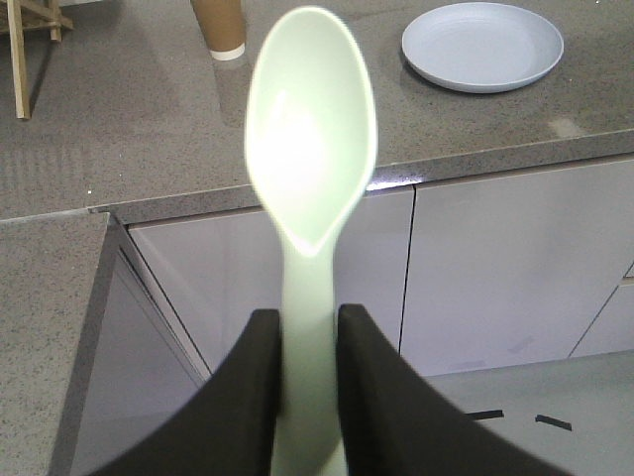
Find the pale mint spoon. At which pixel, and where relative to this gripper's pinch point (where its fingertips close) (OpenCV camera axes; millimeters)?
(312,149), offset (2, -51, 31)

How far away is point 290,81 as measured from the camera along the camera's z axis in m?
0.16

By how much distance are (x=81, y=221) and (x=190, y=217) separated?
0.430 feet

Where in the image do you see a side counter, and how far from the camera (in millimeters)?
[40,317], 510 millimeters

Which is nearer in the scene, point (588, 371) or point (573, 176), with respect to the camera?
point (573, 176)

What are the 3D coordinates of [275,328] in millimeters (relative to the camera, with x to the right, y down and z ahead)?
(-7, 24, 104)

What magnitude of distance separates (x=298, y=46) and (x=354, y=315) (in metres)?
0.09

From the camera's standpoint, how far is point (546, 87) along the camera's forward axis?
67.0 centimetres

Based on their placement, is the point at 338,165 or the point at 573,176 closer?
the point at 338,165

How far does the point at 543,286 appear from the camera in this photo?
0.87 metres

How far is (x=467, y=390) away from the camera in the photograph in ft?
4.11

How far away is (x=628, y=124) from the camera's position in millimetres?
608

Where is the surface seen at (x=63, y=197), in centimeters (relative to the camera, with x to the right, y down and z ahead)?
(-30.9, -2.5, 62.5)

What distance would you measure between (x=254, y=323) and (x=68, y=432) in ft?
1.43

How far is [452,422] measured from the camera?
71mm

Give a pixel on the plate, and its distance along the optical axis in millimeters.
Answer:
(482,47), 735 millimeters

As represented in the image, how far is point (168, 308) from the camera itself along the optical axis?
81.2 centimetres

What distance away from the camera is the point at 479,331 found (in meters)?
0.99

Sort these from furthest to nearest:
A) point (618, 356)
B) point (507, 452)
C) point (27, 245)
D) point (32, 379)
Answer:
point (618, 356), point (27, 245), point (32, 379), point (507, 452)

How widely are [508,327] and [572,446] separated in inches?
16.60
